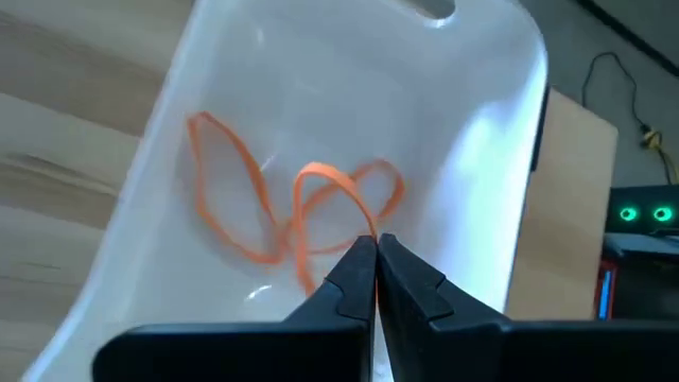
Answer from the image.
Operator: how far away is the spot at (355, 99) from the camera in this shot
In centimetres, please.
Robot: 19.9 cm.
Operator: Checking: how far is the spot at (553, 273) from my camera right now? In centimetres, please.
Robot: 25.9 cm or so.
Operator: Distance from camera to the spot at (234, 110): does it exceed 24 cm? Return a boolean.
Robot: False
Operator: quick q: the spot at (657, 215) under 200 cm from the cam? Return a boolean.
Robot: True
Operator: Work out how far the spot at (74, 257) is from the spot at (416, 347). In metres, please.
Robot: Estimated: 0.157 m.
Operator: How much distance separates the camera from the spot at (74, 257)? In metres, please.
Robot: About 0.149 m.
